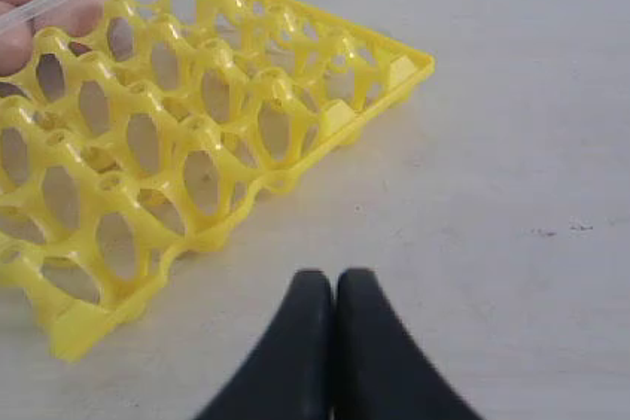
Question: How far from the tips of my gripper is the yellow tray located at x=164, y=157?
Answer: Roughly 258 mm

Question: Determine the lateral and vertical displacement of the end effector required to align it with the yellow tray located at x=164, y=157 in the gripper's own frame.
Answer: Left 83 mm; down 69 mm

